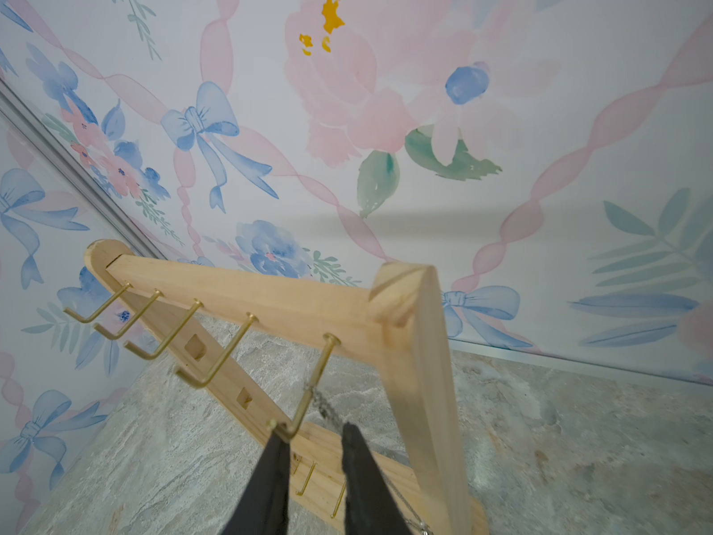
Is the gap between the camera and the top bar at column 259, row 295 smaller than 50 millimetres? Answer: No
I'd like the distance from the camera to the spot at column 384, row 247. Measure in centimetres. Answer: Roughly 40.9 centimetres.
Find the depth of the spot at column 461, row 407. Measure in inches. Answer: Looks like 16.1 inches.
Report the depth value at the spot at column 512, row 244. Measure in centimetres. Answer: Roughly 34.1 centimetres.
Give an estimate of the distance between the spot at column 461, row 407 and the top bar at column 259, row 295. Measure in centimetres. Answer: roughly 37.7 centimetres
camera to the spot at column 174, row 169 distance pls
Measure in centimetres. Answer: Roughly 45.2 centimetres from the viewpoint.
